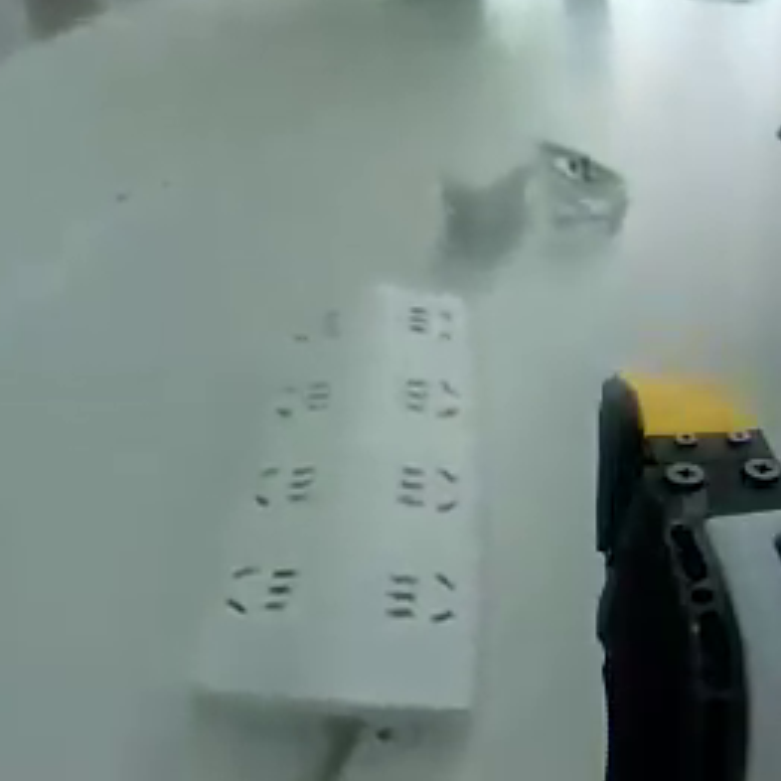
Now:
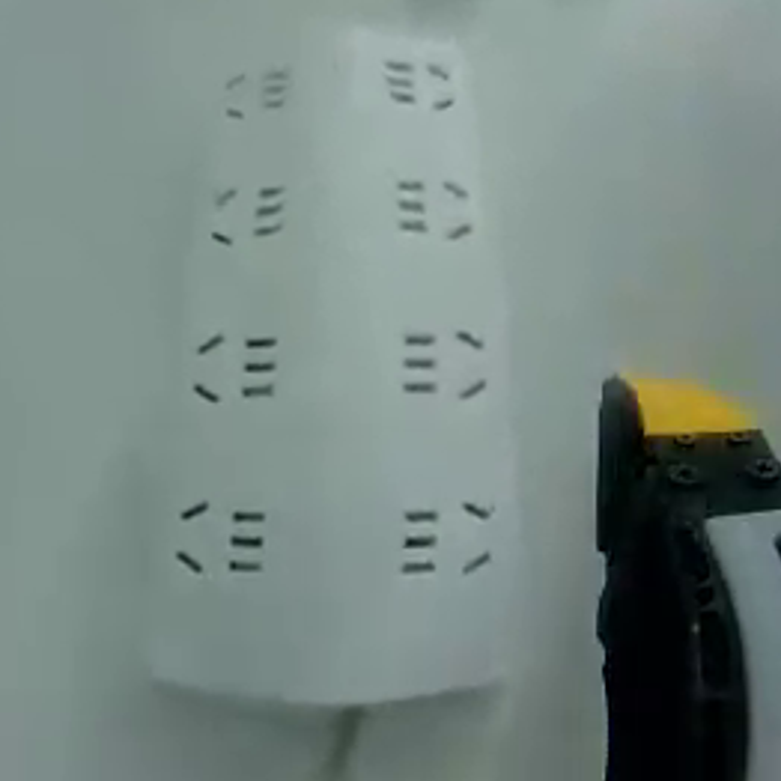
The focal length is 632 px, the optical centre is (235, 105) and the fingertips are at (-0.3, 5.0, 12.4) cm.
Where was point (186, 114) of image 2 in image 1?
[258, 343]
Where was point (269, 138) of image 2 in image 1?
[322, 353]
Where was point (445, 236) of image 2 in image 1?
[438, 415]
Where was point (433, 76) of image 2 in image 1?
[442, 317]
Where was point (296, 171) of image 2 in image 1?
[338, 372]
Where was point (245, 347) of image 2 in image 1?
[292, 473]
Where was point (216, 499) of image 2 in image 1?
[260, 564]
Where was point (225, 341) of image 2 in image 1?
[278, 470]
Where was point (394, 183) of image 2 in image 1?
[405, 380]
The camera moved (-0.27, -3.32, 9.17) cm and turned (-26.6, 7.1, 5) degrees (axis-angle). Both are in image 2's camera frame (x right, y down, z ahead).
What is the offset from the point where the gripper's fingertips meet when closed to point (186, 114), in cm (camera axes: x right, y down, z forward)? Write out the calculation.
Match in image 1: (258, 343)
Lens distortion: too large to triangulate
Depth by eye ≈ 24.4 cm
Right of the camera = (x − centre x) × depth ÷ focal length = (186 − 235) × 24.4 ÷ 632 = -1.9 cm
Down from the camera = (y − centre y) × depth ÷ focal length = (114 − 105) × 24.4 ÷ 632 = 0.3 cm
Offset = (right, down, depth) − fingertips = (-1.9, 0.3, 24.4) − (-0.3, 5.0, 12.4) = (-1.6, -4.7, 12.0) cm
Between the fingers? no
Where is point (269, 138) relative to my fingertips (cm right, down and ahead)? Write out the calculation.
Match in image 1: (322, 353)
Lens distortion: too large to triangulate
Depth by eye ≈ 19.3 cm
Right of the camera = (x − centre x) × depth ÷ focal length = (269 − 235) × 19.3 ÷ 632 = 1.0 cm
Down from the camera = (y − centre y) × depth ÷ focal length = (138 − 105) × 19.3 ÷ 632 = 1.0 cm
Offset = (right, down, depth) − fingertips = (1.0, 1.0, 19.3) − (-0.3, 5.0, 12.4) = (1.3, -4.0, 6.9) cm
Between the fingers? no
